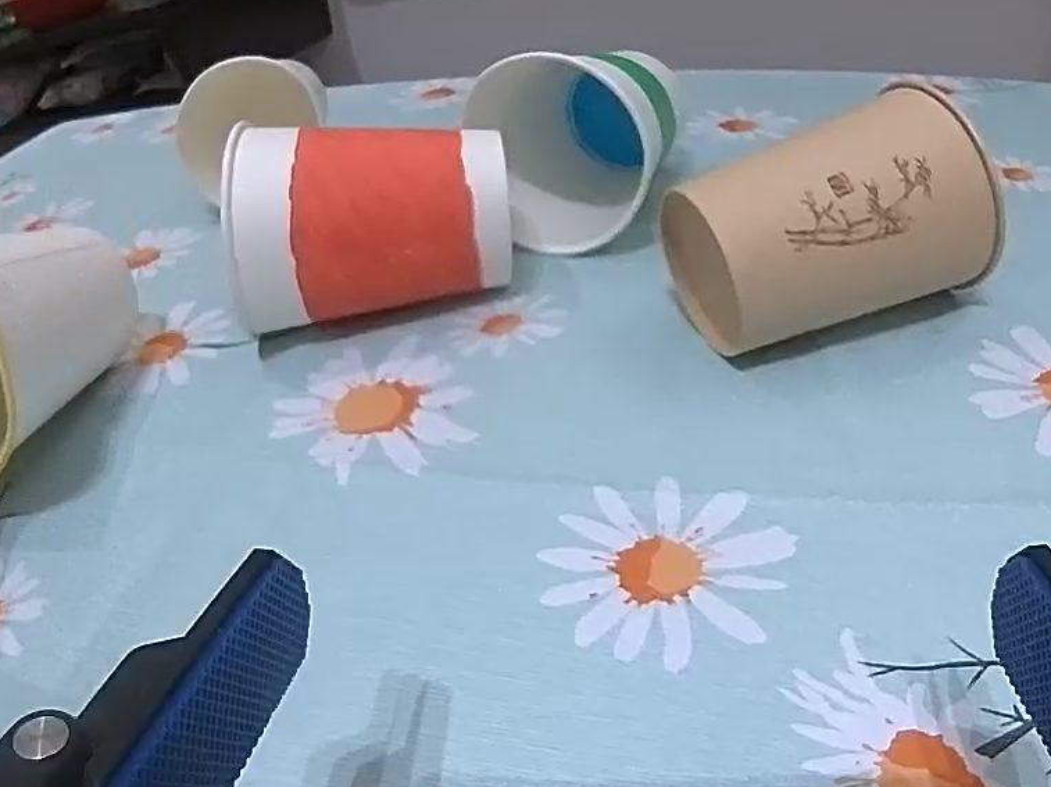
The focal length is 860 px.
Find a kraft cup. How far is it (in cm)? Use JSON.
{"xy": [868, 211], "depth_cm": 22.7}
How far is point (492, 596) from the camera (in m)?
0.180
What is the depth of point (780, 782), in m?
0.136
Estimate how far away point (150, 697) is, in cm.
7.3
